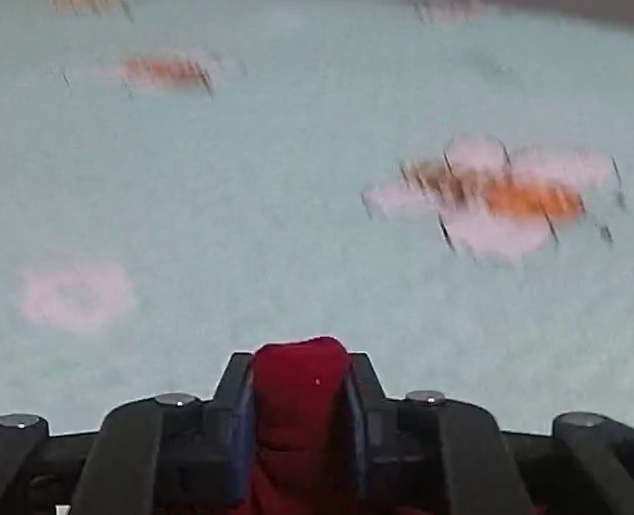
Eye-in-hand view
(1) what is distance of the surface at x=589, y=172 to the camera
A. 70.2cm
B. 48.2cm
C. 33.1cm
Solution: B.
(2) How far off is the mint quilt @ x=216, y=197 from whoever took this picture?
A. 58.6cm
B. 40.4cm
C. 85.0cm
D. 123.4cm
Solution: B.
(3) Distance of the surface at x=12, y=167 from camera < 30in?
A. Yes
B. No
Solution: A.
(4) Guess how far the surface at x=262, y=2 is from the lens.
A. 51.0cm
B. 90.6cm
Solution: B.
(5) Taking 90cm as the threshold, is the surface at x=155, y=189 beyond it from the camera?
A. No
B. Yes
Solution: A.
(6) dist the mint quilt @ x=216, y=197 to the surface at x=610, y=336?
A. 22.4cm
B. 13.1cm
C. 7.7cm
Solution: A.
